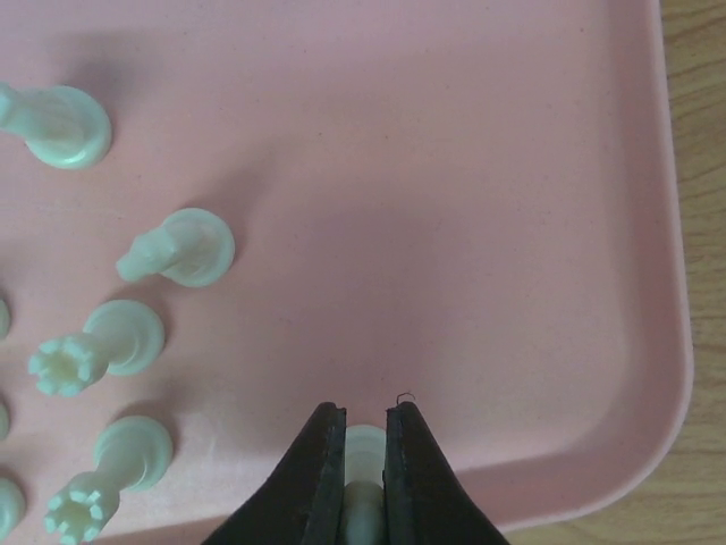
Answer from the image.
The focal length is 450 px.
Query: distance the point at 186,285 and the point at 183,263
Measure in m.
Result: ~0.011 meters
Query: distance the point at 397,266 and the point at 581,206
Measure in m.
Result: ~0.048 meters
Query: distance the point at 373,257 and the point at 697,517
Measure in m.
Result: ~0.115 meters
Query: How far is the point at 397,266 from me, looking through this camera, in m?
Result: Its depth is about 0.108 meters.
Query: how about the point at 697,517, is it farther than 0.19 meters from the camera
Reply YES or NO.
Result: NO.
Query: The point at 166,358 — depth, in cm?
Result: Looks like 10.7 centimeters.
